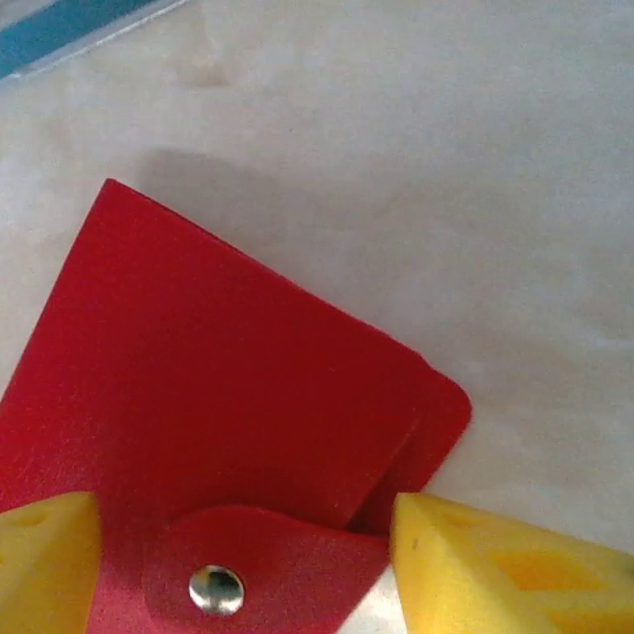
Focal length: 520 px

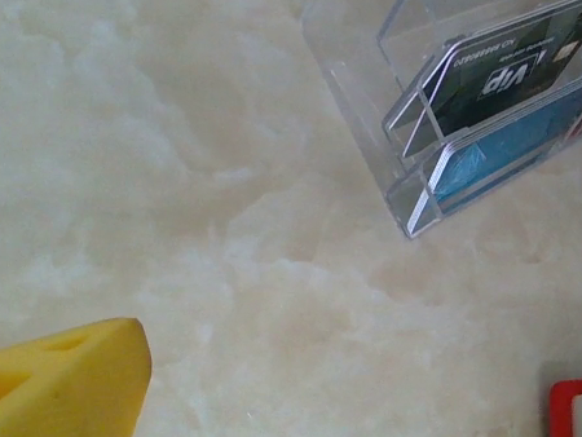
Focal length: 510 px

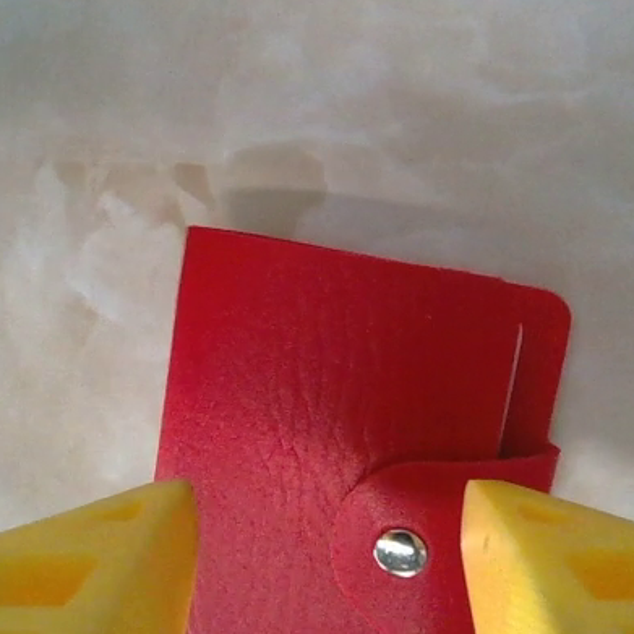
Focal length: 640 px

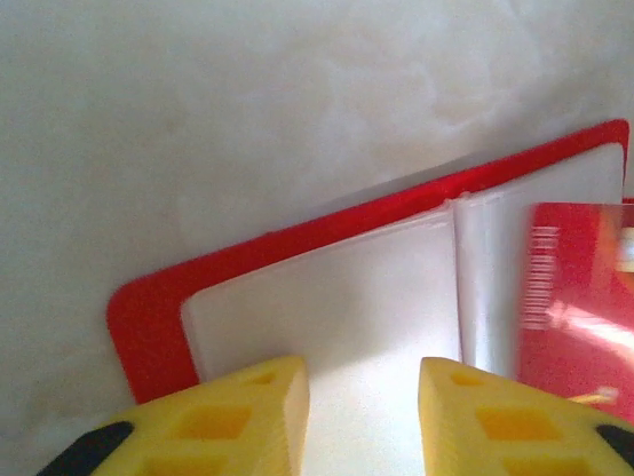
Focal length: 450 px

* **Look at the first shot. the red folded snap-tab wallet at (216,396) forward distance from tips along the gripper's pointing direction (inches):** 0.4
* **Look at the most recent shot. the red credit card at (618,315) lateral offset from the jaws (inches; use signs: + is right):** +2.4
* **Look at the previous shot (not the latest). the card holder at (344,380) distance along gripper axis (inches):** 1.4
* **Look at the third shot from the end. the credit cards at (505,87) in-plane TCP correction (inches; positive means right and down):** +2.0, -0.6
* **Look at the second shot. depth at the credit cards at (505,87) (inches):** 7.4
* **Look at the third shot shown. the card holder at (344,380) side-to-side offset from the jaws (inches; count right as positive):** +0.1
